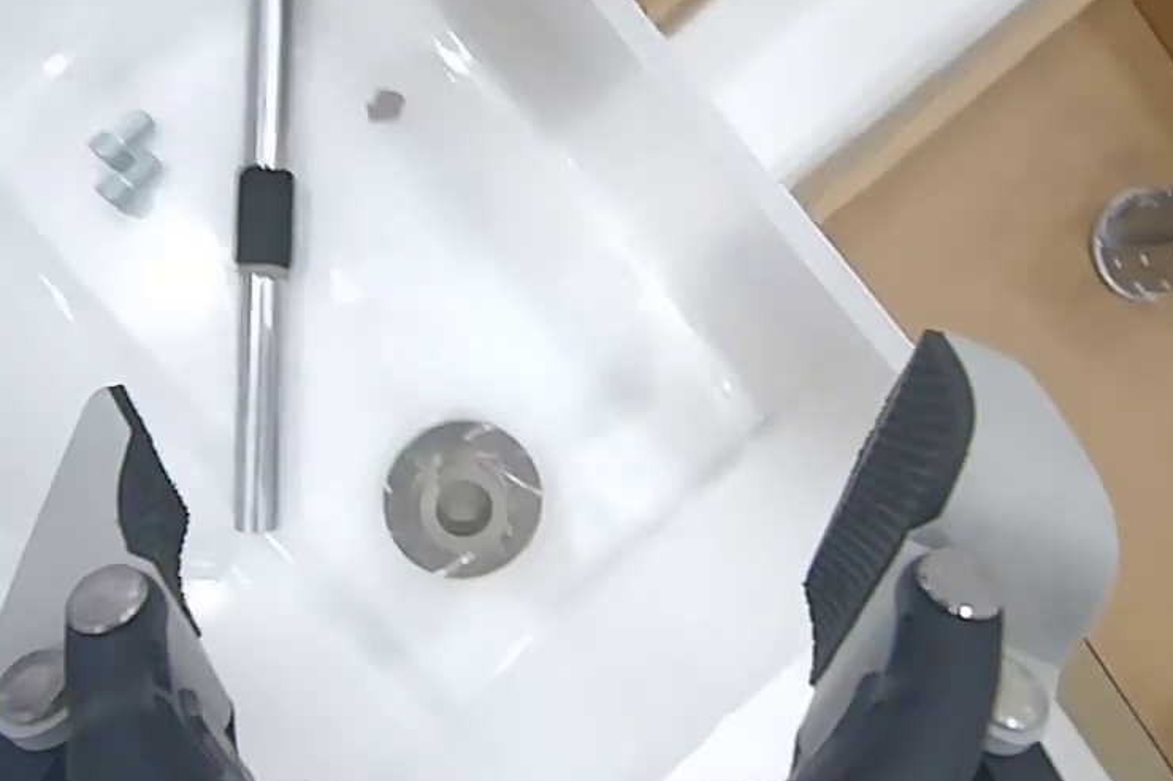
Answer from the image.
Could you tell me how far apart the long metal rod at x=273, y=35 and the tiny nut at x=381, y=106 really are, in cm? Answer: 4.4 centimeters.
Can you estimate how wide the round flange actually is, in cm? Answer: 5.5 centimeters.
